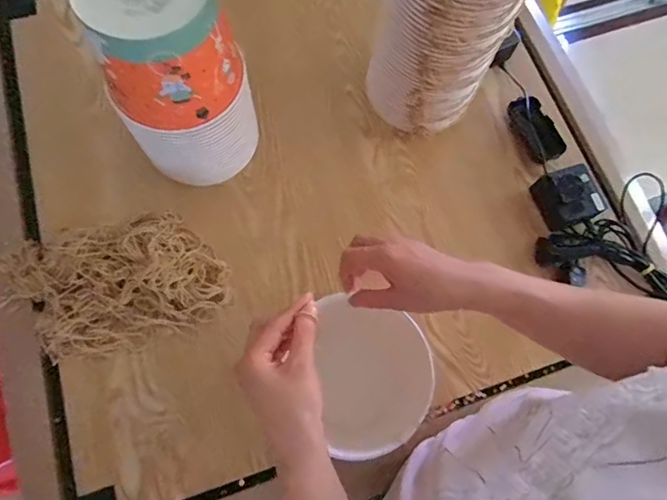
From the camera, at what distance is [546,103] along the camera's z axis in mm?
711

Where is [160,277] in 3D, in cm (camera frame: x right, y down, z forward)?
(-21.3, 3.3, 58.5)

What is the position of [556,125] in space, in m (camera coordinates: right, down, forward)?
(0.342, -0.191, 0.704)

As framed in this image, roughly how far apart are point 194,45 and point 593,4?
1.79 meters

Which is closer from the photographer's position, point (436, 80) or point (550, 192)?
point (436, 80)

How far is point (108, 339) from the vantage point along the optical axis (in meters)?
0.59

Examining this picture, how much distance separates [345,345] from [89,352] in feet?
1.05

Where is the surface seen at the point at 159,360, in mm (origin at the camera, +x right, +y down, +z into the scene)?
(-221, 140, 609)

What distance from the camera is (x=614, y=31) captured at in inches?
72.80

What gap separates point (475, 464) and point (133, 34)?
18.93 inches

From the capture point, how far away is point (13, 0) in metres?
0.74

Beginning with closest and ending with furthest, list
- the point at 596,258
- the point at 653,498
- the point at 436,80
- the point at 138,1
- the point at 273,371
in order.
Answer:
the point at 653,498
the point at 273,371
the point at 138,1
the point at 436,80
the point at 596,258

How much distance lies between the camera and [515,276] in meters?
0.42

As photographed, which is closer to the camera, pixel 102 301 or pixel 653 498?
pixel 653 498

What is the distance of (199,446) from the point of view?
58.9 cm

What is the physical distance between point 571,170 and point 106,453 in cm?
70.6

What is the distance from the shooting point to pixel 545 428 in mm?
343

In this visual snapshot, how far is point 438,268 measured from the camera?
42.5 centimetres

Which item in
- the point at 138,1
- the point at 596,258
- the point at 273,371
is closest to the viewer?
the point at 273,371

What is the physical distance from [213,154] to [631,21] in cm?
194.5

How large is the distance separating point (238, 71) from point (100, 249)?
11.16 inches

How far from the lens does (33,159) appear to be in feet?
2.19
